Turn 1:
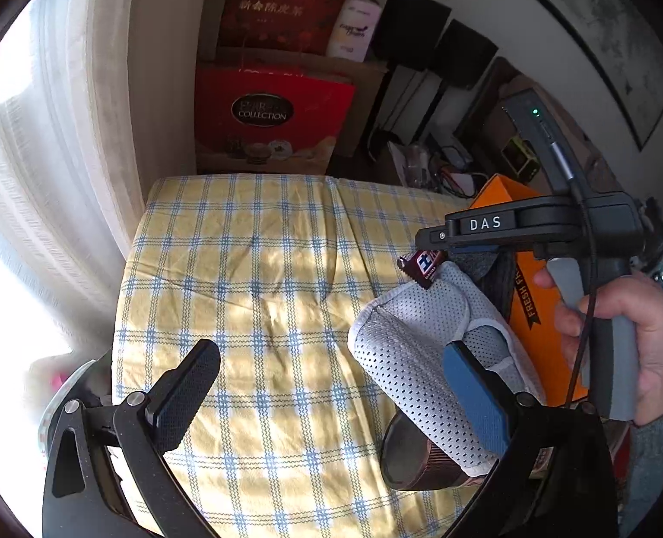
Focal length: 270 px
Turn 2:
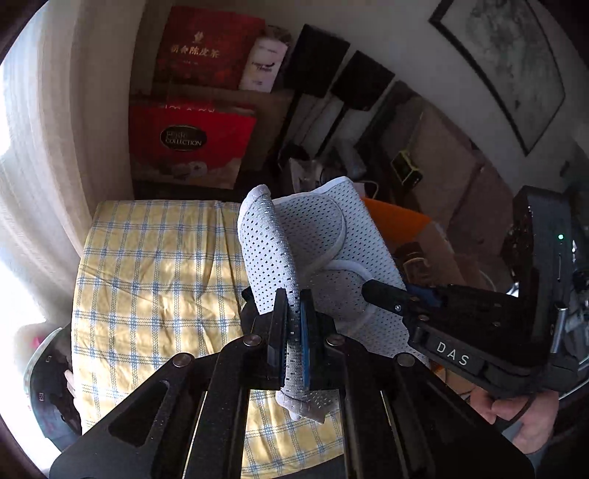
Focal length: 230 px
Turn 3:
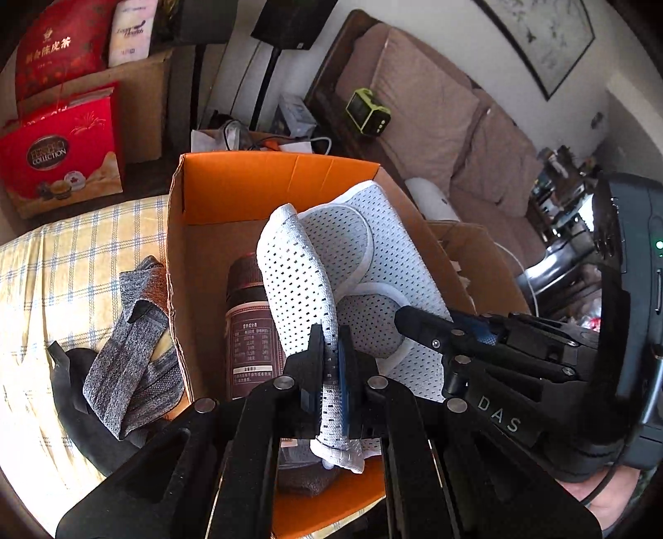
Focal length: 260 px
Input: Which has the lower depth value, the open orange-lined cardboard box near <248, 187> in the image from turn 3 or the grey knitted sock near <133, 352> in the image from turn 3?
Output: The grey knitted sock
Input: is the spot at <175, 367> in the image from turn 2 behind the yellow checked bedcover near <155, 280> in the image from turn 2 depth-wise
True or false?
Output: False
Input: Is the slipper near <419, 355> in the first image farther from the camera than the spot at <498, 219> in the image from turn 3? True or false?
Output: False
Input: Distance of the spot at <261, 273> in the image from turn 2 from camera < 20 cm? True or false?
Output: True
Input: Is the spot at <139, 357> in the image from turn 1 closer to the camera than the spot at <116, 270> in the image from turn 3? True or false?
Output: True
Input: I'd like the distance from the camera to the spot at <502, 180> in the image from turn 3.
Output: About 113.1 cm
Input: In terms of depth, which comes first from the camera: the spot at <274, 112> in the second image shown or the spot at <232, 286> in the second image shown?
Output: The spot at <232, 286> in the second image shown
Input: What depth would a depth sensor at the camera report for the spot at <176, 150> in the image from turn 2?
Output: About 46.7 cm
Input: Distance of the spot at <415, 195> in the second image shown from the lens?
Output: About 73.8 cm
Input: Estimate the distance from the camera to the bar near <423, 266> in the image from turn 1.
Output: About 24.0 cm
